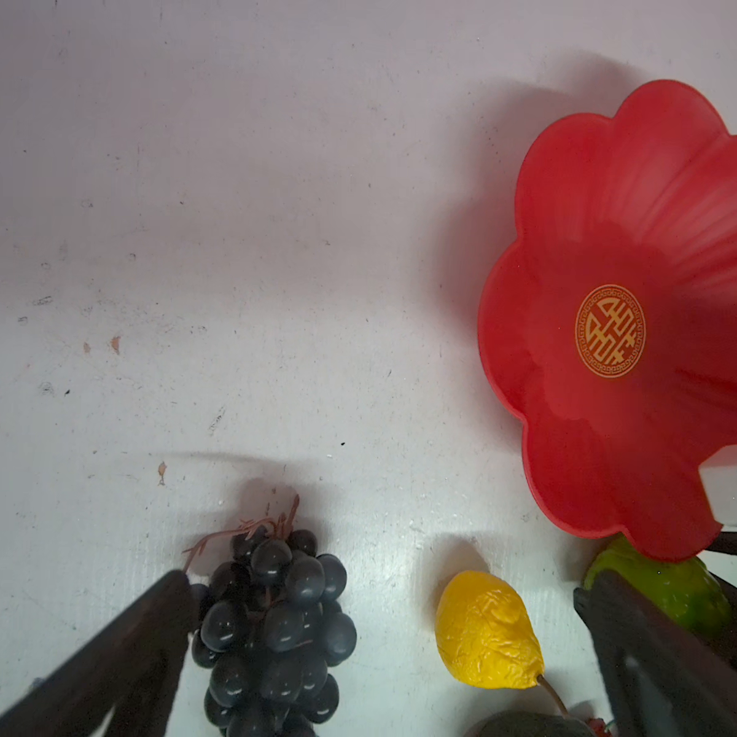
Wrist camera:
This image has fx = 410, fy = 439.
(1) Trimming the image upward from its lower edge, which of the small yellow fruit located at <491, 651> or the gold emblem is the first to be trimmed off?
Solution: the small yellow fruit
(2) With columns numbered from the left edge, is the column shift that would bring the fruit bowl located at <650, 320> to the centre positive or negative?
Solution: negative
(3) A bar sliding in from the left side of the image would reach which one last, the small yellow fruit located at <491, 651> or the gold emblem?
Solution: the gold emblem
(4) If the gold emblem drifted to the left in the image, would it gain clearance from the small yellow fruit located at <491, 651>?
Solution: no
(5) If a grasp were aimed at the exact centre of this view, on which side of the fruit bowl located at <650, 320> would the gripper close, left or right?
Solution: left
